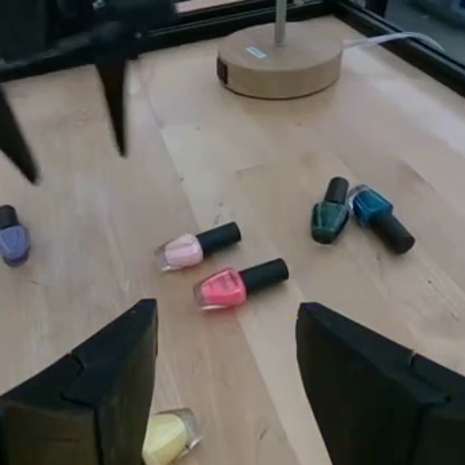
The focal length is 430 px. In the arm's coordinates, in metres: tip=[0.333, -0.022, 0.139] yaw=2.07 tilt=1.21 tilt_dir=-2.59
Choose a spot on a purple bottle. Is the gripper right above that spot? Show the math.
Purple bottle: pixel (11, 242)
Spot straight below the gripper: below the picture
Gap right in the picture ≈ -0.157 m
Gap up in the picture ≈ 0.174 m
Picture right, in the arm's axes = (cos(yaw), sin(yaw)) = (cos(2.07), sin(2.07)) = (-0.479, 0.878)
Picture up, in the arm's axes = (-sin(yaw), cos(yaw)) = (-0.878, -0.479)
Move = gap right · picture right + gap up · picture up = -0.157 · (-0.479, 0.878) + 0.174 · (-0.878, -0.479) = (-0.078, -0.221) m
Target = tip + move = (0.333, -0.022) + (-0.078, -0.221) = (0.255, -0.243) m
Length of the move = √((-0.078)² + (-0.221)²) = 0.234 m
Lined up (within 0.02 m)? 0.234 ≥ 0.02, so no
